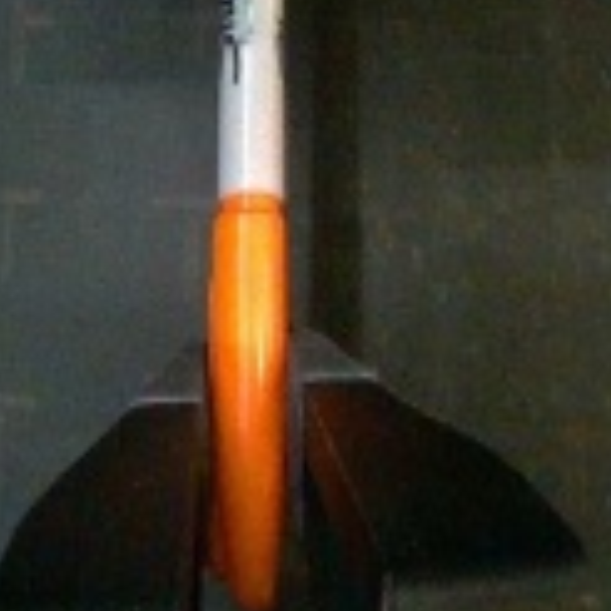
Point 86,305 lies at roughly 6.5 in from the camera.
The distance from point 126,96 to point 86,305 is 1.4 in.
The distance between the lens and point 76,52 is 6.7 in.
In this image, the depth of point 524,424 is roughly 6.4 in.
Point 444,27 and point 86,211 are 3.3 in apart.
